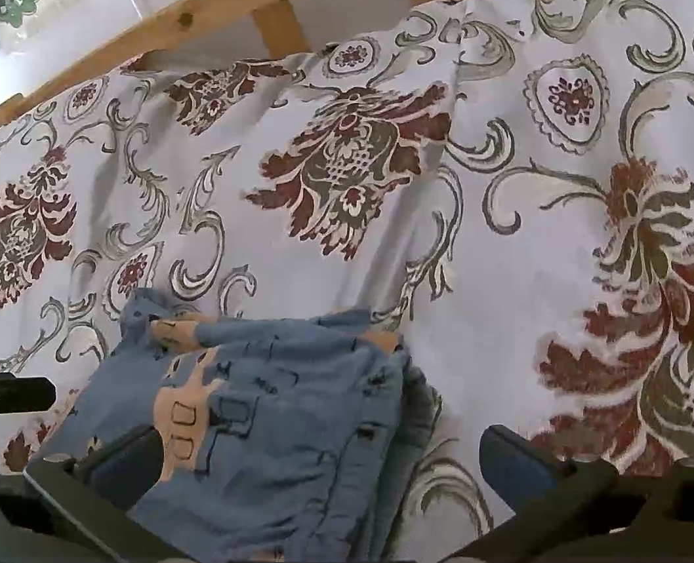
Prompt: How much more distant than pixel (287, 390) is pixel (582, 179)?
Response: 4.0 centimeters.

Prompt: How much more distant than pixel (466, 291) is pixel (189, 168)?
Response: 21.6 centimeters.

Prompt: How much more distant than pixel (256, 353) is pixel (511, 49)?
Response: 8.4 centimeters.

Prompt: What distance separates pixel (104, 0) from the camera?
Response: 58.4 centimeters.

